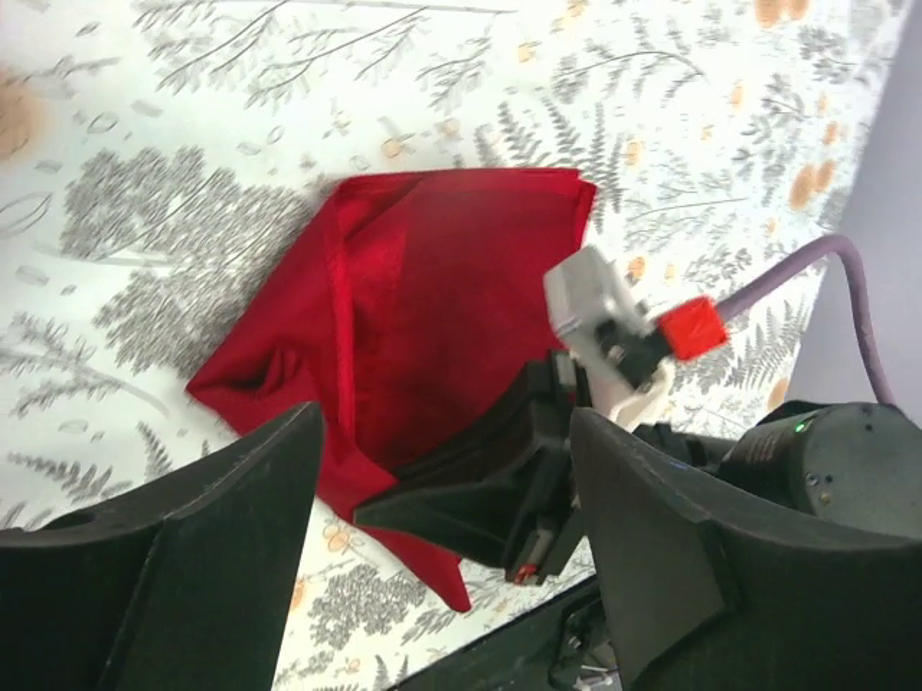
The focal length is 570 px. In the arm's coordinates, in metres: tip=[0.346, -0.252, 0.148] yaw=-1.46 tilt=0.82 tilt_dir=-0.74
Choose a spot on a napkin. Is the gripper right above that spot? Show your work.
Napkin: pixel (418, 288)
Spot straight below the gripper: (275, 316)
Offset right in the picture: about 0.078 m
Offset up in the picture: about -0.004 m
Picture right, in the arm's axes = (cos(yaw), sin(yaw)) = (cos(-1.46), sin(-1.46)) = (0.111, -0.994)
Picture up, in the arm's axes = (-sin(yaw), cos(yaw)) = (0.994, 0.111)
Move = offset right * picture right + offset up * picture up = 0.078 * (0.111, -0.994) + (-0.004) * (0.994, 0.111) = (0.005, -0.078) m
Goal = tip + move = (0.346, -0.252) + (0.005, -0.078) = (0.351, -0.330) m
Distance to move = sqrt(0.005^2 + (-0.078)^2) = 0.078 m
Lined up (within 0.02 m)? 0.078 >= 0.02, so no
